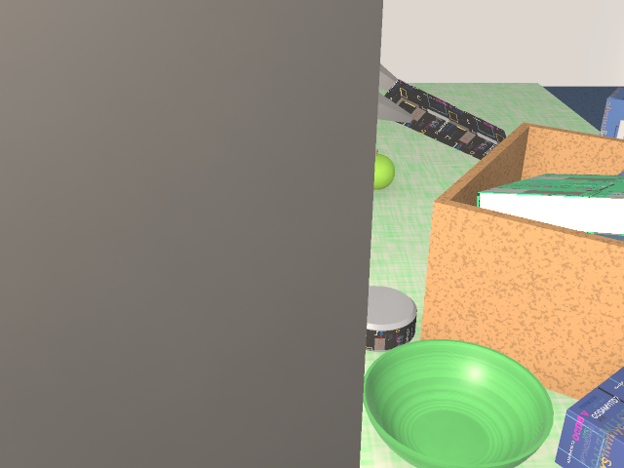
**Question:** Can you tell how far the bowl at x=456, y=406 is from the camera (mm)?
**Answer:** approximately 622 millimeters

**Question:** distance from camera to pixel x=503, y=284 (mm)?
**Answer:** approximately 633 millimeters

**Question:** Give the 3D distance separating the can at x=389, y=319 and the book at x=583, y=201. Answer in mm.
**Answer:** approximately 227 millimeters

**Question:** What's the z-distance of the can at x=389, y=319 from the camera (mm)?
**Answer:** approximately 698 millimeters

